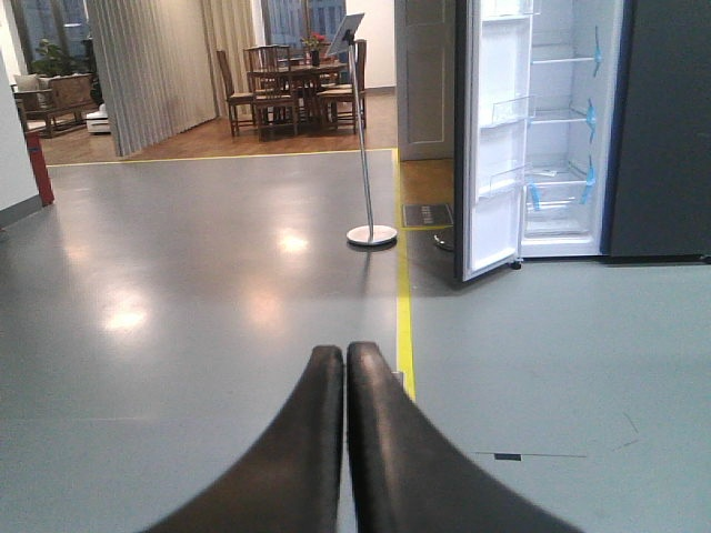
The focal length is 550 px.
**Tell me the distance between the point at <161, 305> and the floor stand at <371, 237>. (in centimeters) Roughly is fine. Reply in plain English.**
Roughly 111 centimetres in a straight line.

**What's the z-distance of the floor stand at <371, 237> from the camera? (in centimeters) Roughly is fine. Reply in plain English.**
The floor stand at <371, 237> sits about 287 centimetres away.

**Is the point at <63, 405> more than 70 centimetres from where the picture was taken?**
yes

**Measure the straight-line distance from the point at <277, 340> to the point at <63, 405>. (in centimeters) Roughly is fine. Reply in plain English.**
70 centimetres

